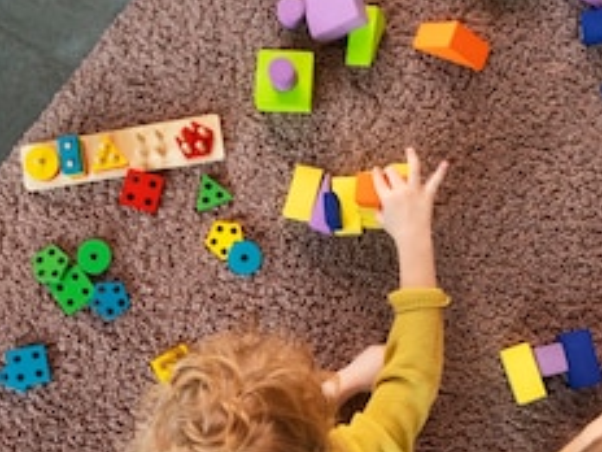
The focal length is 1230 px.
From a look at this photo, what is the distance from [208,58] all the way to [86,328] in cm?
28

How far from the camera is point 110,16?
1222mm

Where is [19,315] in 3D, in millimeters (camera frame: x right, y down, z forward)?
(-270, 86, 1191)

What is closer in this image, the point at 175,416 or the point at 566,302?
the point at 175,416

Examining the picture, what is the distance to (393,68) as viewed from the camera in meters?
1.18

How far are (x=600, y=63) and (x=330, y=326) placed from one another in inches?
14.0

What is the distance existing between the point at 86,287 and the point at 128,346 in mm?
69

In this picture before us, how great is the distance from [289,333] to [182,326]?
102 mm

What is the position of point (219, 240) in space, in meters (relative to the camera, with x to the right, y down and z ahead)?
(-0.08, 0.01, 1.17)

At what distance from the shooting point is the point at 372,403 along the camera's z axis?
3.41 feet

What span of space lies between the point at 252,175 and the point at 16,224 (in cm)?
23

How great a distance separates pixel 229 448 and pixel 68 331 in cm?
39

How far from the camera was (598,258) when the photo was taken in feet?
3.76

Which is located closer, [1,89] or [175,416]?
[175,416]

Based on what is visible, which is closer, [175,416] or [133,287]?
[175,416]

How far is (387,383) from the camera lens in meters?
1.05

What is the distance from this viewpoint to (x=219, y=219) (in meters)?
1.18

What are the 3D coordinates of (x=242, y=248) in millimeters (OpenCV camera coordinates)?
(-55, 21, 1162)

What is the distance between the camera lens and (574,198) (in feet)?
3.78

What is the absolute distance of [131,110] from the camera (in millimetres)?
1200

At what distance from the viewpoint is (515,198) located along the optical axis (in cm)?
116
